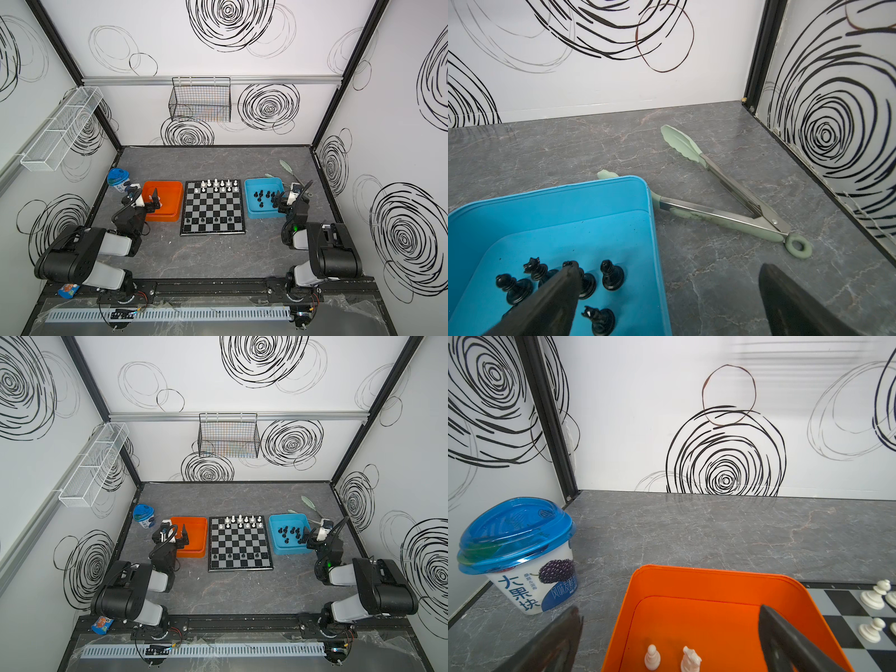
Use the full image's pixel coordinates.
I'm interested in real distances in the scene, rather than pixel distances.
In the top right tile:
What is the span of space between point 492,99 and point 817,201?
0.64 meters

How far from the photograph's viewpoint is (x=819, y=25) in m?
0.30

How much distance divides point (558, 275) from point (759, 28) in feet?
1.68

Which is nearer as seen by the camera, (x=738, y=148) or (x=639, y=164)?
(x=639, y=164)

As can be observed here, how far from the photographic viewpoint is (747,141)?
1.092ft

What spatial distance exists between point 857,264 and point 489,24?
64.0cm

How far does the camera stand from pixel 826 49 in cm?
29.3

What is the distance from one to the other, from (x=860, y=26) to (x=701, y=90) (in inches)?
11.07

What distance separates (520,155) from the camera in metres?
0.32

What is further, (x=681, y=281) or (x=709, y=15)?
(x=709, y=15)

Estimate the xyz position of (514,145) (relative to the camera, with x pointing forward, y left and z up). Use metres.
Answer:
(0.341, 0.290, 0.039)

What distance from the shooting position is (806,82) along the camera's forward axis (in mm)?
336

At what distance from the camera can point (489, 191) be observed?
262 millimetres

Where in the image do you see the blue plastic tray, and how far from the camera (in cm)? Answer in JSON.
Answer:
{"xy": [551, 192], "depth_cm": 18.4}

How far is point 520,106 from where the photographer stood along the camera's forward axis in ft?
1.42

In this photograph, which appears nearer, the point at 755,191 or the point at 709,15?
the point at 755,191

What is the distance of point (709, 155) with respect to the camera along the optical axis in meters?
0.31

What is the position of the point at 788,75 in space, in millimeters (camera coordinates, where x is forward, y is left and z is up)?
(375, -230, 171)
